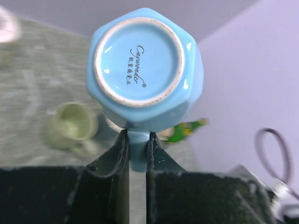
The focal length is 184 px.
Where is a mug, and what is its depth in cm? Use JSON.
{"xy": [145, 65], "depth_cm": 9.8}
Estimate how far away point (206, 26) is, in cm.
79.9
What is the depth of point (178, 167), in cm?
7.7
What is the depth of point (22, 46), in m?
0.468
